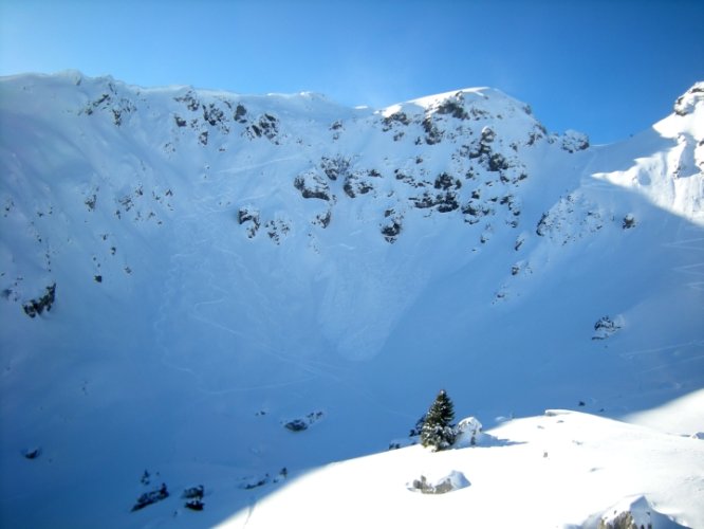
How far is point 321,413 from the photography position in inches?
1467

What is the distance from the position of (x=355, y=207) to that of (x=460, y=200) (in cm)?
1454

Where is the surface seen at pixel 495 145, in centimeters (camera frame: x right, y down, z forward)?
(2130, -1768, 6875)

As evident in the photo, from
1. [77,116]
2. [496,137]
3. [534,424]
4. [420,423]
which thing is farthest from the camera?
[496,137]

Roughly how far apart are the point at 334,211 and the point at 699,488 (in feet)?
173

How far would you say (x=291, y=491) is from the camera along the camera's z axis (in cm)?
2109

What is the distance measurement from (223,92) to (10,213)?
38.7 m

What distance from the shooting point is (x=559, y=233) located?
55031mm

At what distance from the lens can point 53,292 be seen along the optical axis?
117 ft

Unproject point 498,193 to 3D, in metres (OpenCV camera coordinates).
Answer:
(20.27, -9.88, 64.00)

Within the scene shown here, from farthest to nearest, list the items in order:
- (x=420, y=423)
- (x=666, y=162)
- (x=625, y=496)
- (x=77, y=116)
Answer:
(x=666, y=162) > (x=77, y=116) > (x=420, y=423) > (x=625, y=496)

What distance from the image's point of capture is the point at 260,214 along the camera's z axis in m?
55.9

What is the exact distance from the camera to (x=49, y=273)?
36.3 m

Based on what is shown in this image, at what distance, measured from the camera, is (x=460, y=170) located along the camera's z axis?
66.4 metres

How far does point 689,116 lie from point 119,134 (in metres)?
75.7

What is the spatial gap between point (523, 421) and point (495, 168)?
159ft

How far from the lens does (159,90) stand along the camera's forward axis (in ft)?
203

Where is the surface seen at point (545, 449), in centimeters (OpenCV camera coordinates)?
(764, 727, 1822)

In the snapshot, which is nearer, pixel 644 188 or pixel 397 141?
pixel 644 188

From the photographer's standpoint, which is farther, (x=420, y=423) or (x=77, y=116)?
(x=77, y=116)

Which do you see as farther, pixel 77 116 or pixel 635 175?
pixel 635 175

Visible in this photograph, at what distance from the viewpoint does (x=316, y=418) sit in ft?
120

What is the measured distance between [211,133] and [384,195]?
977 inches
